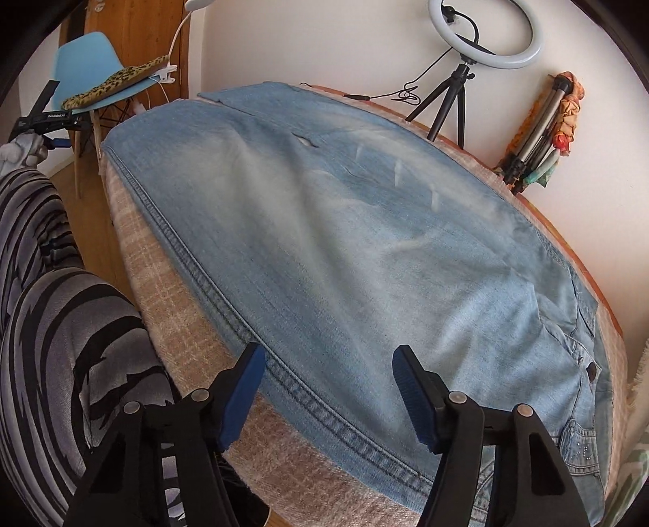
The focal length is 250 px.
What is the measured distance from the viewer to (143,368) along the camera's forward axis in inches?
3.91

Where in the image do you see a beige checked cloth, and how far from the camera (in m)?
[170, 307], 0.133 m

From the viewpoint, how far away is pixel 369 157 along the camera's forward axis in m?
0.27

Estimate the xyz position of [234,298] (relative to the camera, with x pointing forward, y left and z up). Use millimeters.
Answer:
(138, 53, -10)

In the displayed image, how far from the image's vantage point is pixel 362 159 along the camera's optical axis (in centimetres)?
26.8

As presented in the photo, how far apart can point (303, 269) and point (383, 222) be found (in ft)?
0.26

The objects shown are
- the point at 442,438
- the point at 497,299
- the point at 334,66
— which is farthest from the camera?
the point at 334,66

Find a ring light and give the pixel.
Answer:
[484,34]

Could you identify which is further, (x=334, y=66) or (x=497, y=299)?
(x=334, y=66)

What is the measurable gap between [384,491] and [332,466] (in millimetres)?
32

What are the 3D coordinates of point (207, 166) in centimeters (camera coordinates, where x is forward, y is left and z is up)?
(21.0, 11.8, 11.3)

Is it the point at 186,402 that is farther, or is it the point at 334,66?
the point at 334,66

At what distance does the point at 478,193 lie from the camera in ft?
0.99

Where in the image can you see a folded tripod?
[535, 130]

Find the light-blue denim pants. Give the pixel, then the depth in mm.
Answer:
(345,251), 169 mm

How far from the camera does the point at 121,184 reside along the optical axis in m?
0.19

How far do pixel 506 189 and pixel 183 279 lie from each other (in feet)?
1.65

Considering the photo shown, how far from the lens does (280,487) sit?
3.61 inches

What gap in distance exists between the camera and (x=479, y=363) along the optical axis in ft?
0.45

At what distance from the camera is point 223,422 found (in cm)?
6.3

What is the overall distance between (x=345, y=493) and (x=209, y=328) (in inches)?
4.68
